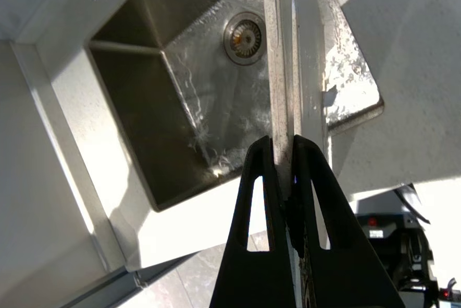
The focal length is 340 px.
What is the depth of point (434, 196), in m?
0.418
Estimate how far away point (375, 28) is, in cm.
42.7
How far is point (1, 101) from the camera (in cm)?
72.5
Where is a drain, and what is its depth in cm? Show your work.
Position in the image: (244, 43)
Opposite edges: (244, 12), (244, 64)
Size in pixels = 64 − 12 = 52 px
Real size ≈ 11.9 cm
Distance from the camera = focal length × real size ÷ size in pixels = 340 × 11.9 ÷ 52 = 77.8 cm
